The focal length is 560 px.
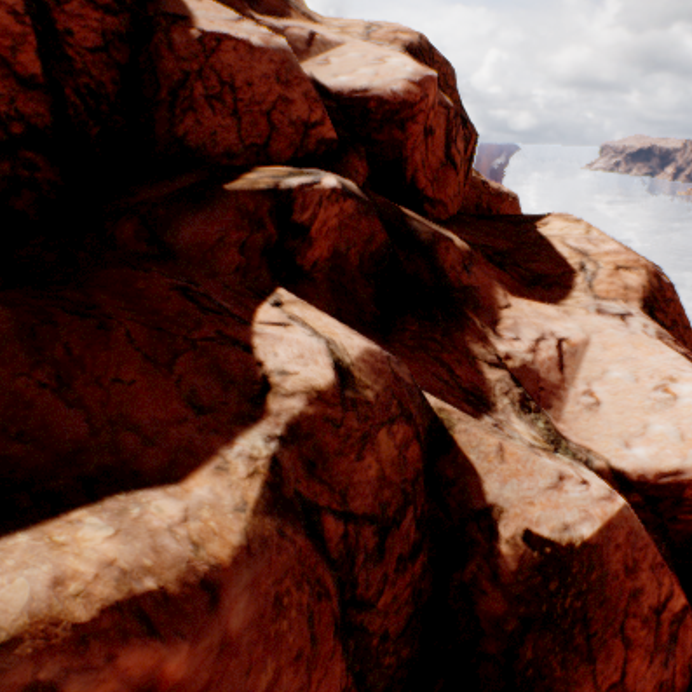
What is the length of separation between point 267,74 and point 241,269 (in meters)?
7.23

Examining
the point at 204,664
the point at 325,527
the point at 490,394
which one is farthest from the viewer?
the point at 490,394

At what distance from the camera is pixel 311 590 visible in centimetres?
773

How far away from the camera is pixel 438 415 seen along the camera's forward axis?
11651 mm

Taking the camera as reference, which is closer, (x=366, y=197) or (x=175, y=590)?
(x=175, y=590)

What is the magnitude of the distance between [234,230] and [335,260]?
103 inches

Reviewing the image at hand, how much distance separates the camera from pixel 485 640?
10.2 m

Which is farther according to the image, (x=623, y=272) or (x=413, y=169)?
(x=413, y=169)

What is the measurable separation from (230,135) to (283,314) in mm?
7421

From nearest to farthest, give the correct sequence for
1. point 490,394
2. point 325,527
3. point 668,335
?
point 325,527 < point 490,394 < point 668,335

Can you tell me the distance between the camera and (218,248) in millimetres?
13171

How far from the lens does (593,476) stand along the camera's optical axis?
11570 millimetres

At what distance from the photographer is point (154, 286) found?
11345 mm

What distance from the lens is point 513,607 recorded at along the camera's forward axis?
9.94 meters

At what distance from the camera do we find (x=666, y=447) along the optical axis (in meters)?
13.4

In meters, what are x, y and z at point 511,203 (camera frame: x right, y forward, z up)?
(10.49, 33.97, 8.97)

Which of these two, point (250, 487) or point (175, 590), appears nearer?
point (175, 590)

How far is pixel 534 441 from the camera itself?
41.1 ft

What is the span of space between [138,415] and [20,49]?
11.0m

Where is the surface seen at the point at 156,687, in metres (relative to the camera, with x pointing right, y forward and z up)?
(-1.64, 5.18, -3.02)

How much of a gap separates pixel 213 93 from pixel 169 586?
1403 centimetres

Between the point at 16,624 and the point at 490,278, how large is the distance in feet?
52.7

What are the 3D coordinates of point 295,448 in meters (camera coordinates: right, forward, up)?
(-0.72, 8.76, -1.58)
